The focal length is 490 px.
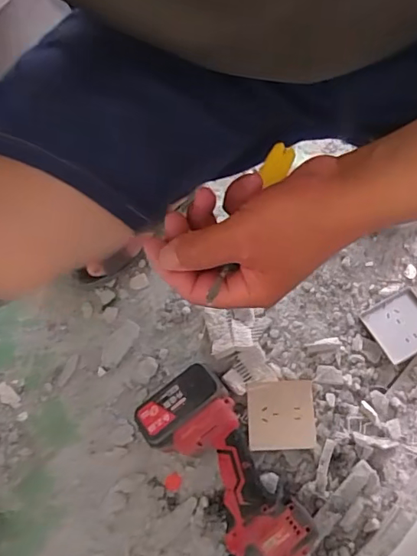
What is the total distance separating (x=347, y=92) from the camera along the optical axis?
1.360 feet

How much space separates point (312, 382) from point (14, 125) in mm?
487

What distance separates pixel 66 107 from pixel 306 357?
47.0 centimetres

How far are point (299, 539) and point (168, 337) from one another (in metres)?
0.31

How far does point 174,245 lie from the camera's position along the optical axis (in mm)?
300

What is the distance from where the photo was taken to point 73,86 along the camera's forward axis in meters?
0.33

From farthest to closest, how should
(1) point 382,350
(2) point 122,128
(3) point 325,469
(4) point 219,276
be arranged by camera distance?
(1) point 382,350, (3) point 325,469, (2) point 122,128, (4) point 219,276

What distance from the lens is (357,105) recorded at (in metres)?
0.42

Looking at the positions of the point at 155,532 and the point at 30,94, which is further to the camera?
the point at 155,532

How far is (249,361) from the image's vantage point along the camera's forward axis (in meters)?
0.66

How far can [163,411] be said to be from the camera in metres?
0.60

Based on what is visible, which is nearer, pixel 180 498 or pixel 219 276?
pixel 219 276

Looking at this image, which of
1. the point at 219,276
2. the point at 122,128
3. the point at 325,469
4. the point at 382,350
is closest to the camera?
the point at 219,276

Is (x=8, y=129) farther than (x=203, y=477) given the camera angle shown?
No

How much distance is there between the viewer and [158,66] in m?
0.36

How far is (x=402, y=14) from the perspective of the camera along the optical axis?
0.928 feet

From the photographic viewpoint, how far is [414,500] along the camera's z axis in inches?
21.25

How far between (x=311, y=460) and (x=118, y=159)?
0.46 m

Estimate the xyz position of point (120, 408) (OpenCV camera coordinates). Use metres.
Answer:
(-0.118, 0.178, 0.684)

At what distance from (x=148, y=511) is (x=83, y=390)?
18.3cm

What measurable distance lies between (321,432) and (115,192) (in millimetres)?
438

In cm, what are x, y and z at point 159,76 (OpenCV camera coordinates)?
(-3.6, -15.0, 36.5)

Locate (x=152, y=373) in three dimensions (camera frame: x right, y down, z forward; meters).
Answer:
(-0.076, 0.133, 0.692)
